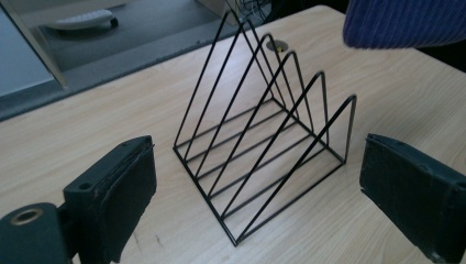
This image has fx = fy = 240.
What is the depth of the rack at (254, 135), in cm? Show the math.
Actual size ~ 24.3 cm
Opposite edges: (193, 96), (316, 185)
Apparent size = sqrt((316 - 193)**2 + (185 - 96)**2) = 152 px
Distance = focal length * actual size / apparent size = 240 * 24.3 / 152 = 38.4 cm
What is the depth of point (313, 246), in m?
0.271
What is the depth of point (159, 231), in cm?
27.8
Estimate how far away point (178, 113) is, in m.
0.390
